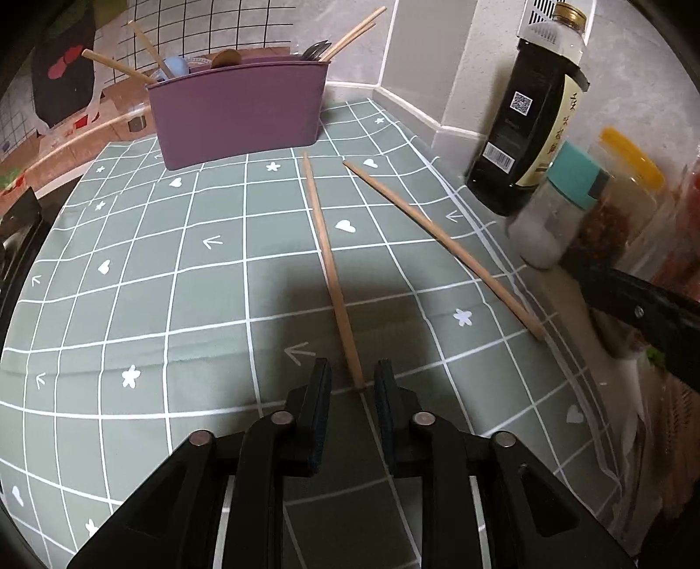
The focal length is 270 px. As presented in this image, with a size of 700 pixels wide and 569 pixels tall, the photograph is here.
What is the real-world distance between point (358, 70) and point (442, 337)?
420mm

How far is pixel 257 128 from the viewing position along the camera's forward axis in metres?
0.233

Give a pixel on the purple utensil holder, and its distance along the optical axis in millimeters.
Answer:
(240,118), 215 millimeters

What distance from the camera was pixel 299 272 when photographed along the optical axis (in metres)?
0.165

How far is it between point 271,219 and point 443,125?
218mm

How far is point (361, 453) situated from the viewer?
0.109 metres

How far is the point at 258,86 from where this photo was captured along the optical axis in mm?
193

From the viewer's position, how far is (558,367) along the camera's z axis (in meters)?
0.139

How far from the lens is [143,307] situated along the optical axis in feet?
0.433

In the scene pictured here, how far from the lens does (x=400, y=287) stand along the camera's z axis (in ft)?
0.553

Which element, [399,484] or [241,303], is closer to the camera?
[399,484]

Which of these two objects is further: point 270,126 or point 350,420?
point 270,126

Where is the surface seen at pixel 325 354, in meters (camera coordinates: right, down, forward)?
(-0.013, 0.030, 0.135)

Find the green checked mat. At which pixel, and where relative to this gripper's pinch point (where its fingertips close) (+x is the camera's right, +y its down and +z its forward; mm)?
(175, 307), offset (-105, -28, 6)

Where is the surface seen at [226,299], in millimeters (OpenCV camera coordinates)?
(-73, 2, 145)

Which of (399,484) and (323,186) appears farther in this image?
(323,186)

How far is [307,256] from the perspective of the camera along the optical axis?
173mm

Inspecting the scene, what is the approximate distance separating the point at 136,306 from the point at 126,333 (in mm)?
20

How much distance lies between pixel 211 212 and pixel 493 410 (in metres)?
0.241
